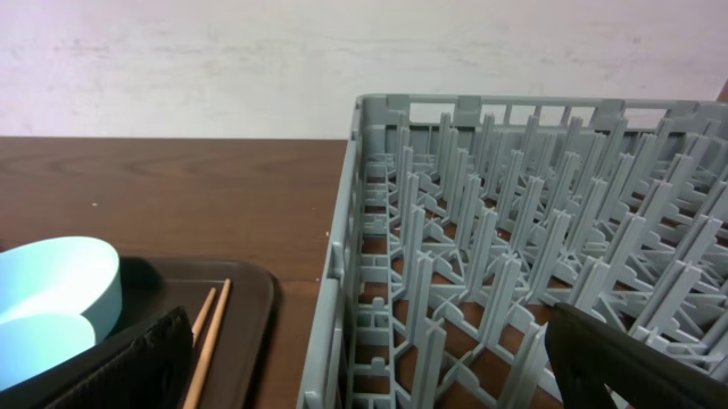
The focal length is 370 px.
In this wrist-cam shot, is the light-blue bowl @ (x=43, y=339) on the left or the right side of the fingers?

left

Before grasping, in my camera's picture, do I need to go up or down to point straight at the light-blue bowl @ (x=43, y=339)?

down

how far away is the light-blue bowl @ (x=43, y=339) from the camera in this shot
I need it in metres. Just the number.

0.193

